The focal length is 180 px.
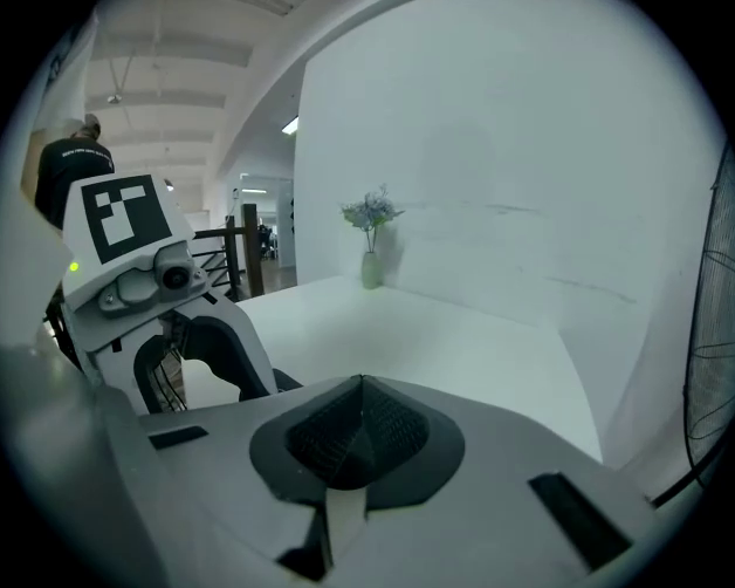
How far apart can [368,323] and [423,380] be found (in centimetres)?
18.7

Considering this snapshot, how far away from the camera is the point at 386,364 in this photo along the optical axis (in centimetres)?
27.6

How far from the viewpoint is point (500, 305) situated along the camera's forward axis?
1.360 ft

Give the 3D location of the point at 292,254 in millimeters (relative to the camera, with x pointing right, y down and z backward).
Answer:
(-2133, -1110, -4710)

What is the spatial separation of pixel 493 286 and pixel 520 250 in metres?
0.117

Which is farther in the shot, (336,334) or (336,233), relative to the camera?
(336,233)

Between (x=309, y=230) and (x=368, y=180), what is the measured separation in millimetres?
423

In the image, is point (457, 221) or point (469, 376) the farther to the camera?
point (457, 221)

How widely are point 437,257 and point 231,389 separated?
559mm

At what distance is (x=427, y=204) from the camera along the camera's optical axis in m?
0.478

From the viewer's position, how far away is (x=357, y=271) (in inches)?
28.34

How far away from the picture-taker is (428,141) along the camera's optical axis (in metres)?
0.413

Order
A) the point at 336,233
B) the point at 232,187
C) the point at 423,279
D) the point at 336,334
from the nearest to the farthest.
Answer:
1. the point at 336,334
2. the point at 423,279
3. the point at 336,233
4. the point at 232,187

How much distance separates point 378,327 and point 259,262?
2.118 m

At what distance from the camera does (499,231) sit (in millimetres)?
376

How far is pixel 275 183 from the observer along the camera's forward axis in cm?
380.9

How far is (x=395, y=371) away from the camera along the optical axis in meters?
0.261

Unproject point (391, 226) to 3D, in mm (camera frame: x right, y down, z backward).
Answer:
(81, -227, -573)

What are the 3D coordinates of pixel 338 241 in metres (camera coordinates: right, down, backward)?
(-0.125, -0.227, -0.747)

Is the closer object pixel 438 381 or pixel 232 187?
pixel 438 381

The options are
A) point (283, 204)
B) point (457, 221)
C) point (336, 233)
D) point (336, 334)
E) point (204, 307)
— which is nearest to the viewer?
point (204, 307)

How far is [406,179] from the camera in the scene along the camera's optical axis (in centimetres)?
49.4

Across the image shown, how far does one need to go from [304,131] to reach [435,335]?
114.0cm
